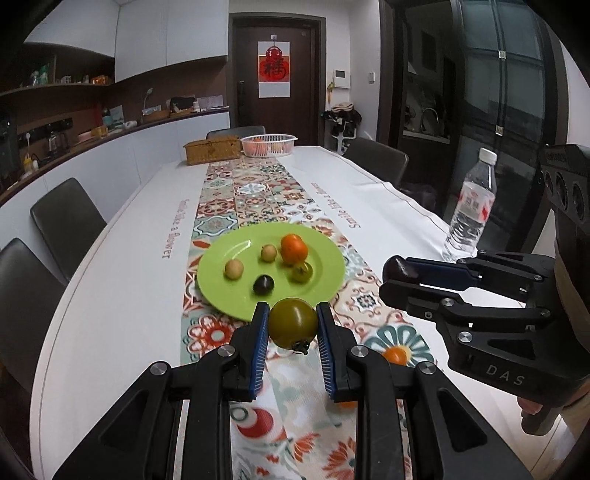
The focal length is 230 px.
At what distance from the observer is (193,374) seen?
0.227 ft

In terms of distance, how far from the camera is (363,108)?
176.9 centimetres

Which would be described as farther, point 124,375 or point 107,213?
point 107,213

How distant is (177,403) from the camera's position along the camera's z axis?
0.060 m

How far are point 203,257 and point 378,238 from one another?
31.7 cm

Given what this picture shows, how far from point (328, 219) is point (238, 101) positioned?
2.095 meters

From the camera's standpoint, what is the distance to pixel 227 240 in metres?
0.374

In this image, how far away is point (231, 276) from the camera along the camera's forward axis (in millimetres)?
309

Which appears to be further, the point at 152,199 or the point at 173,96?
the point at 173,96

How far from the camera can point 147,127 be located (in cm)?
138.5

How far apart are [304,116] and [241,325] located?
2435 millimetres

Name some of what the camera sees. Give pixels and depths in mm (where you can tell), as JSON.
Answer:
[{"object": "small green tomato", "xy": [302, 272], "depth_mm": 303}, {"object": "orange tomato", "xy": [294, 248], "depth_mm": 321}, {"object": "green plate", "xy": [221, 292], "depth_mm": 288}, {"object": "small dark fruit", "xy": [263, 284], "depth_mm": 285}, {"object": "clear water bottle", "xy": [469, 211]}, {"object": "woven box", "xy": [212, 148], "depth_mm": 883}]

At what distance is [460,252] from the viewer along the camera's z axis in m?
0.325

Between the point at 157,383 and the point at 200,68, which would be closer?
the point at 157,383

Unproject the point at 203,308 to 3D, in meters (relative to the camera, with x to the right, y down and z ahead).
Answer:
(-0.119, 0.076, 0.279)

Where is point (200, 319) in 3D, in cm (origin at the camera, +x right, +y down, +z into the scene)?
(-11.9, 8.8, 26.5)

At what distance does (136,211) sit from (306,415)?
0.648 metres

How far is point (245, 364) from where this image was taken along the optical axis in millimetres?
76
